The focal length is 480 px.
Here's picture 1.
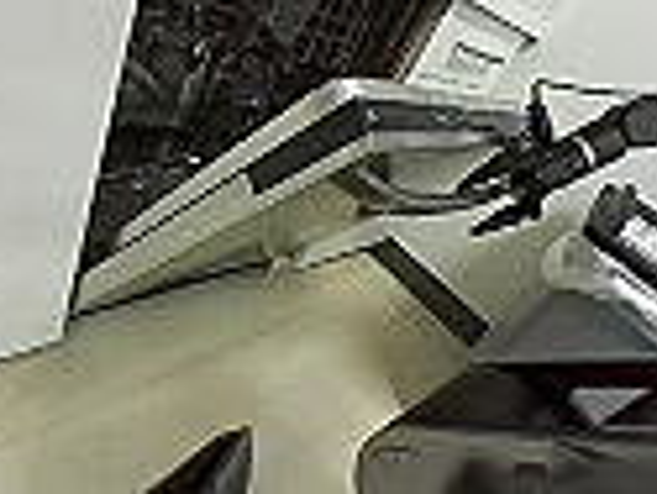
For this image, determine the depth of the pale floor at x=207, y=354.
About 3.7 feet
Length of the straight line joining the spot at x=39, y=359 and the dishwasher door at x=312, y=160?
About 2.5 feet
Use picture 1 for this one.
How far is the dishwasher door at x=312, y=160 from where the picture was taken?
About 1.7 feet
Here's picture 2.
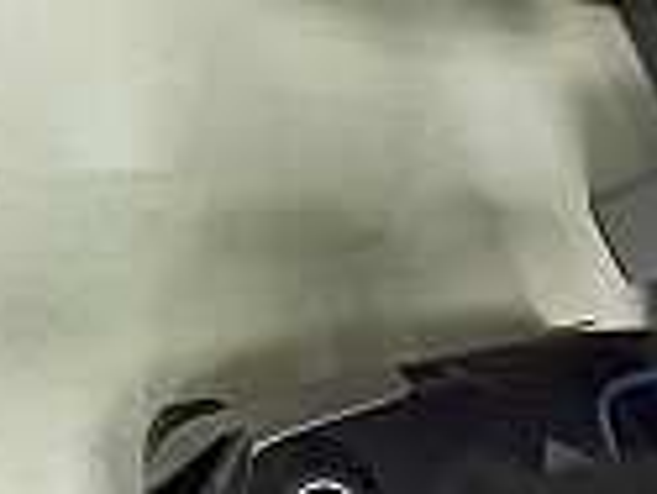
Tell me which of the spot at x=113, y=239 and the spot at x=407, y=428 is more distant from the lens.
The spot at x=113, y=239
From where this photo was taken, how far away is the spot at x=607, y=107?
About 4.0 feet
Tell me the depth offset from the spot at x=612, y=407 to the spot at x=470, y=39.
About 1.8 feet
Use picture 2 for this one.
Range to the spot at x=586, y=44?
About 4.2 feet
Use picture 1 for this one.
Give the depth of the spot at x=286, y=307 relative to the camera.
About 4.6 feet
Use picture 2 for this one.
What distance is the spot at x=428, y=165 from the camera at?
About 2.8 feet
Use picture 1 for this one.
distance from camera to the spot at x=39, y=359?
About 3.1 feet
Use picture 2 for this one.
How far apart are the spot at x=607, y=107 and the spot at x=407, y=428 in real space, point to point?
About 3.9 feet
